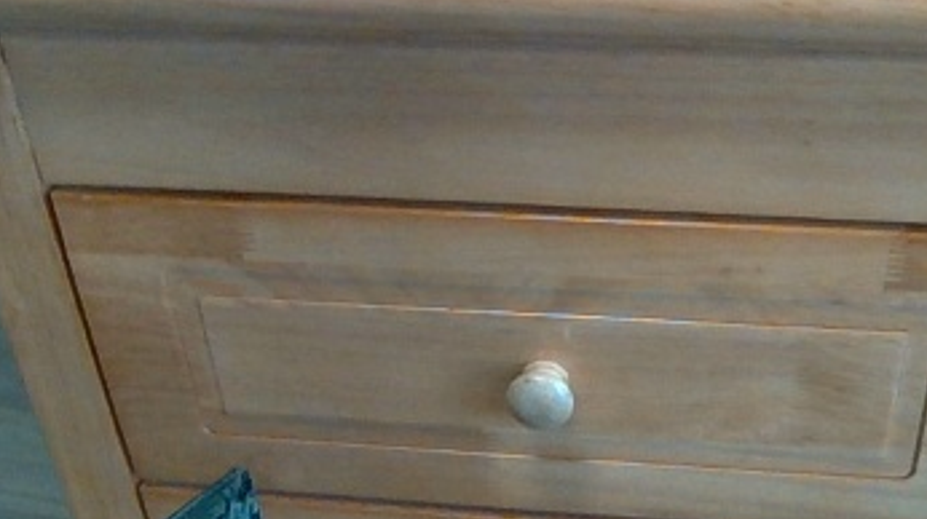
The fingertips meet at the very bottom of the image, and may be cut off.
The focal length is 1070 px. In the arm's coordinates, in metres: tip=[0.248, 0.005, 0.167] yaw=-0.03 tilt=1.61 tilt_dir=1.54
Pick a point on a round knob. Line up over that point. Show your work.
Round knob: at (539, 394)
Going straight down, the gripper lands: below the picture
Offset right in the picture ≈ -0.032 m
Offset up in the picture ≈ 0.249 m
Picture right, in the arm's axes = (cos(yaw), sin(yaw)) = (cos(-0.03), sin(-0.03)) = (1.000, -0.030)
Picture up, in the arm's axes = (-sin(yaw), cos(yaw)) = (0.030, 1.000)
Move = offset right × picture right + offset up × picture up = -0.032 × (1.000, -0.030) + 0.249 × (0.030, 1.000) = (-0.025, 0.250) m
New position = tip + move = (0.248, 0.005) + (-0.025, 0.250) = (0.223, 0.255) m
Distance to move = √((-0.025)² + 0.250²) = 0.251 m
Lined up before the move (within 0.02 m)? 0.251 ≥ 0.02, so no
